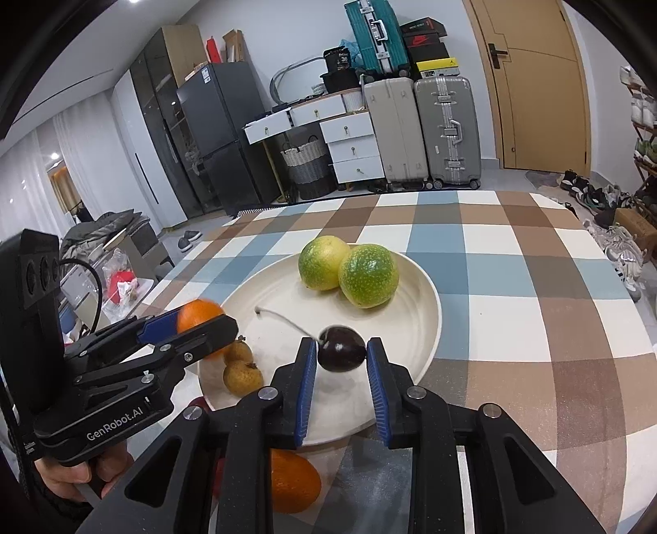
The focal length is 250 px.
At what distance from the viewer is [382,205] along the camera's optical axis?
0.434 metres

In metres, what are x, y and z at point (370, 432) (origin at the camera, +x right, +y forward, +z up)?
(0.021, 0.154, -0.104)

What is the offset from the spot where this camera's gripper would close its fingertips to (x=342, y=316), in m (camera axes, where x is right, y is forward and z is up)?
(0.001, 0.115, 0.005)

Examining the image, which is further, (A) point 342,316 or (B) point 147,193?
(B) point 147,193

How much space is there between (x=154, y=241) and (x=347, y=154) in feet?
5.821

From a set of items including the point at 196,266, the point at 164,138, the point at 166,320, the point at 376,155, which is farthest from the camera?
the point at 164,138

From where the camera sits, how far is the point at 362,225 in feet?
1.280

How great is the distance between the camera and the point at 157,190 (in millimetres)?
2839

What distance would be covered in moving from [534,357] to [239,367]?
0.788ft

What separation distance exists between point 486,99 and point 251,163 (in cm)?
224.8

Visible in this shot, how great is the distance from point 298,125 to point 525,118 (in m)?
1.999

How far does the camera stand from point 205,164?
87.80 inches

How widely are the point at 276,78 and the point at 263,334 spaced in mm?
2645

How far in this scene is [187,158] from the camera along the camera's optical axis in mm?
2397

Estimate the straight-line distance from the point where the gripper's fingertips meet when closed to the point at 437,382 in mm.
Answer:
90

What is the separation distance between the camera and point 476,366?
0.551 ft

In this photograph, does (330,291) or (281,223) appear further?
(281,223)

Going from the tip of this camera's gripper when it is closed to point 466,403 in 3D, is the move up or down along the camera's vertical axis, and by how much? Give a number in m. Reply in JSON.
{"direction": "down", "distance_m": 0.048}

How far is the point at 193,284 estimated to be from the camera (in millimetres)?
400

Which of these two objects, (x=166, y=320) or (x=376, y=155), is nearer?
(x=166, y=320)

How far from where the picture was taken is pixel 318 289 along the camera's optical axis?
0.264 metres

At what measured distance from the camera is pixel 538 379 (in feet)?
0.451

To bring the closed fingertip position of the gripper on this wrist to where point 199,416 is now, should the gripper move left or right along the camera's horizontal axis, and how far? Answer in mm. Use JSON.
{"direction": "left", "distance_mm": 44}

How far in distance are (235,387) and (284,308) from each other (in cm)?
11.4

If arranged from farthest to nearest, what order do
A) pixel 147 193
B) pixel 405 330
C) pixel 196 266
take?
pixel 147 193, pixel 196 266, pixel 405 330

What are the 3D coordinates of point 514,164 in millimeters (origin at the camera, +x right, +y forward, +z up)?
(1623, 1746, 1112)

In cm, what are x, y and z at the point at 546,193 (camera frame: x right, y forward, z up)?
(155.3, 133.0, 68.0)
